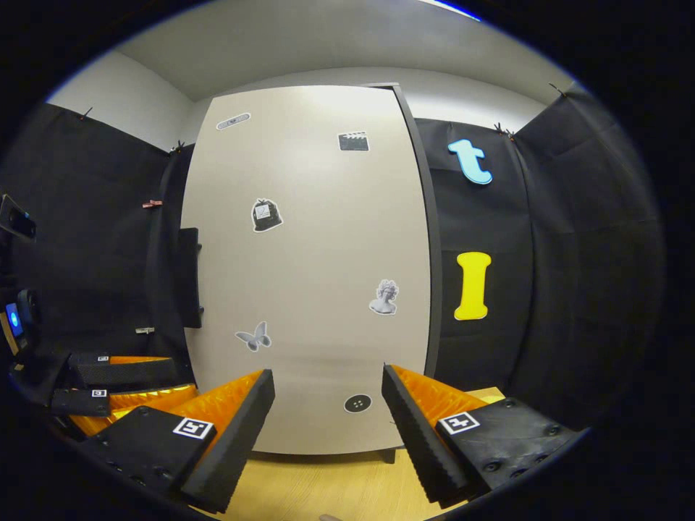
Prompt: How far apart are the spot at (449, 197) and the door at (306, 275) in real space, point to point? (in cm) Roughly is fine.
Response: The direct distance between the spot at (449, 197) and the door at (306, 275) works out to 72 cm.

Prompt: The door at (306, 275) or the spot at (491, 174), which one's closer?
Response: Checking the spot at (491, 174) against the door at (306, 275), the one with less depth is the door at (306, 275).

Prompt: For the spot at (449, 197) and the spot at (371, 205), whose distance to the camera is larger?
Response: Of the spot at (449, 197) and the spot at (371, 205), the one farther from the camera is the spot at (449, 197).

